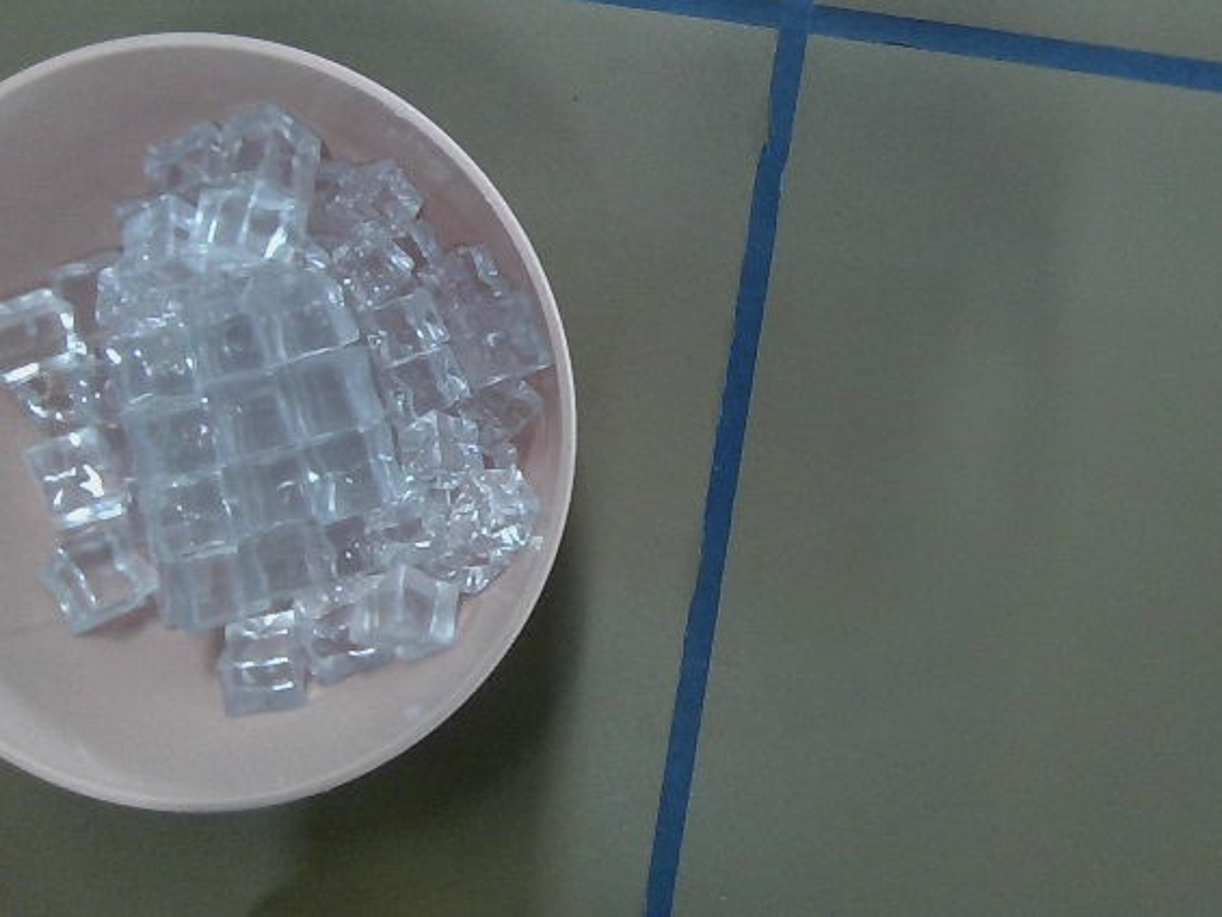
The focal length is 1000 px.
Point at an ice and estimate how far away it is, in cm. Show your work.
Position in the image: (262, 667)
Edges: (252, 619), (272, 710)
Apparent size = sqrt((272 - 252)^2 + (710 - 619)^2) = 93 px
Physical size ≈ 2.8 cm
Distance from the camera = focal length * physical size / apparent size = 1000 * 2.8 / 93 = 30.1 cm
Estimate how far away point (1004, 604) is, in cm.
35.2
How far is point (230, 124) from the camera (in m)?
0.293
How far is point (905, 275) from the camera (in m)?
0.349
